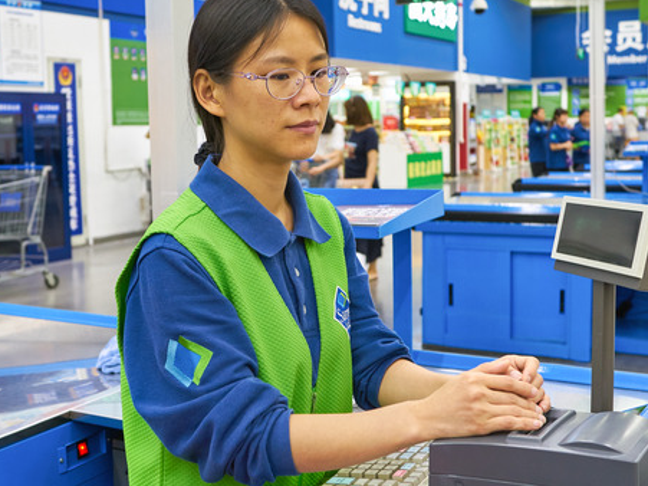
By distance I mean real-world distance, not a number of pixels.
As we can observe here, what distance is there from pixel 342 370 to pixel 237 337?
31 centimetres

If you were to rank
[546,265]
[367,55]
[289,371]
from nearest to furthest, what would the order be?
[289,371], [546,265], [367,55]

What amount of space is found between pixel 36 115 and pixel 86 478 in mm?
8328

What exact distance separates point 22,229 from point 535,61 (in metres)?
21.1

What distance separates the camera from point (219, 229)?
1.38 metres

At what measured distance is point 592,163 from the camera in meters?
4.15

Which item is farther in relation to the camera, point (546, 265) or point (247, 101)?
point (546, 265)

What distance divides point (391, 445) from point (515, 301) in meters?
4.56

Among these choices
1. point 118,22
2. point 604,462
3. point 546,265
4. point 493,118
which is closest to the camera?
point 604,462

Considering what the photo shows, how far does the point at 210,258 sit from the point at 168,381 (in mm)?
183

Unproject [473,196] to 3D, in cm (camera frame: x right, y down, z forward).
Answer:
(116, -36, 708)

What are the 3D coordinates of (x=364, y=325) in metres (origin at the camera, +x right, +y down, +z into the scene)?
(0.07, 0.15, 1.66)

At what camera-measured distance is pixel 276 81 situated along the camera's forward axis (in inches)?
54.7

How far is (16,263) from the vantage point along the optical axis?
9284mm

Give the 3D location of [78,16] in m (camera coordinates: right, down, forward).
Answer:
(-2.86, -2.65, 11.11)

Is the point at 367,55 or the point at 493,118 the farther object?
the point at 493,118

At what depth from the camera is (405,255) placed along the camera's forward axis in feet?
11.9

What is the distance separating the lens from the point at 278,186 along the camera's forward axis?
1.50 meters

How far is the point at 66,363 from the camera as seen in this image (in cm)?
261

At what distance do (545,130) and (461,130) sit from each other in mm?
6838

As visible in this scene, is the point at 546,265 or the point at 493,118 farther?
the point at 493,118

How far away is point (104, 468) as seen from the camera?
2164 millimetres

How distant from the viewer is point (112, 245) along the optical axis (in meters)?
11.7
